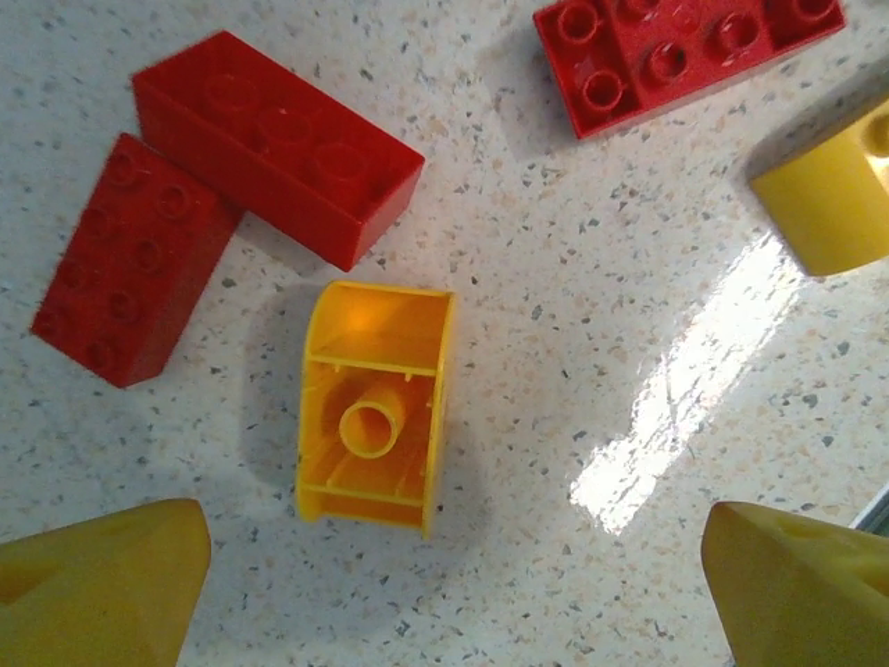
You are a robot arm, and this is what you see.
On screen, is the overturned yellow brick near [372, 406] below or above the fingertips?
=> Above
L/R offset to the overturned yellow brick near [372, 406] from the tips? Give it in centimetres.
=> Left: 1.8 cm
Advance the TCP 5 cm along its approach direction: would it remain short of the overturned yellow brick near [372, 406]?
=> Nope
